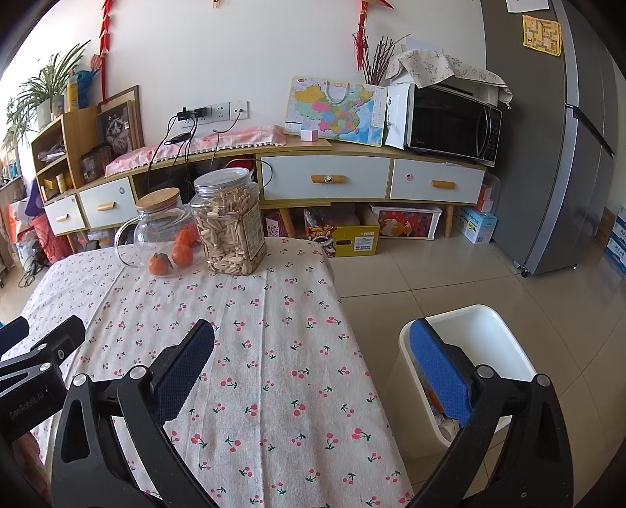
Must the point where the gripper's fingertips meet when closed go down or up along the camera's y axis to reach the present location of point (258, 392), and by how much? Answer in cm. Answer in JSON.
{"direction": "down", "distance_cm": 10.6}

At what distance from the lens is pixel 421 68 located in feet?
1.848

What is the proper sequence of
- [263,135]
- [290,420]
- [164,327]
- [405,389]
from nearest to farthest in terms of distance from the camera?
[290,420], [164,327], [405,389], [263,135]

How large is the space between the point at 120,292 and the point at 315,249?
0.369 m

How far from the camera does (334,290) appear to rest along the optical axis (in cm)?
35.8

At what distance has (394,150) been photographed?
2.766ft

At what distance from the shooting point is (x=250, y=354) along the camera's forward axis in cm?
25.6

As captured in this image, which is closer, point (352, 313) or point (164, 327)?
point (164, 327)

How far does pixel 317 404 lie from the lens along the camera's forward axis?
8.23 inches

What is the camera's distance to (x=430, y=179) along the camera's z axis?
0.863m

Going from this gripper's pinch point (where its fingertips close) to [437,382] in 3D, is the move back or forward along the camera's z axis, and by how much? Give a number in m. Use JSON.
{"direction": "back", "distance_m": 0.057}

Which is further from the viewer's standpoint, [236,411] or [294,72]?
[294,72]

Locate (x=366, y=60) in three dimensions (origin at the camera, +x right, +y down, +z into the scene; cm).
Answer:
(22.9, -83.5, 76.3)

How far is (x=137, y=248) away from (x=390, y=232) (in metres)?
0.964

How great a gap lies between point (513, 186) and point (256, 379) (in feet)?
4.128

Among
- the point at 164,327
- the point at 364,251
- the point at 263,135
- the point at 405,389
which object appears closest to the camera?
the point at 164,327

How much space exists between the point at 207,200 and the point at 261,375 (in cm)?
23.9

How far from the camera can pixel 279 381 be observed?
228 millimetres

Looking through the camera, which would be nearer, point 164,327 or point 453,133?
point 164,327

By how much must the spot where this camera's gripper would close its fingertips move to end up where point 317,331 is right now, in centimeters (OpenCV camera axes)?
(0.4, 5.8, 15.9)

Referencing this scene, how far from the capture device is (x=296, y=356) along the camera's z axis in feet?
0.839

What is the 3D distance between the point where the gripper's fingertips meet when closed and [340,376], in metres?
0.148

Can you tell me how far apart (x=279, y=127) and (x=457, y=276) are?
951 millimetres

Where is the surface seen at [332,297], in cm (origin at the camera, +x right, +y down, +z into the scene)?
(2.8, 6.1, 34.3)

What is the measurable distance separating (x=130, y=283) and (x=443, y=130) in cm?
102.6

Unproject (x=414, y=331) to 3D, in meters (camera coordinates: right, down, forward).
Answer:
(0.045, 0.034, 0.097)

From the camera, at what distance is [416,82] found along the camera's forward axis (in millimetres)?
584
